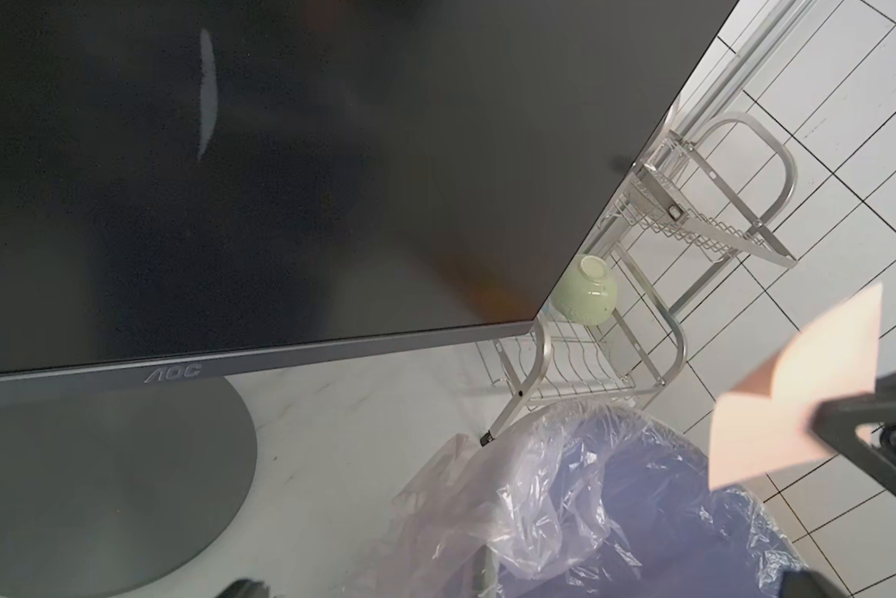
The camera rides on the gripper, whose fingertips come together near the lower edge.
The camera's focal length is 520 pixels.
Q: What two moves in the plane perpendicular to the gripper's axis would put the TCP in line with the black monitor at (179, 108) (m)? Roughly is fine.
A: Shift 0.12 metres left and 0.06 metres up.
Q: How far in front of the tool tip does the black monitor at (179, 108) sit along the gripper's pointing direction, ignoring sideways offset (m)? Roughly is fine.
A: Around 0.14 metres to go.
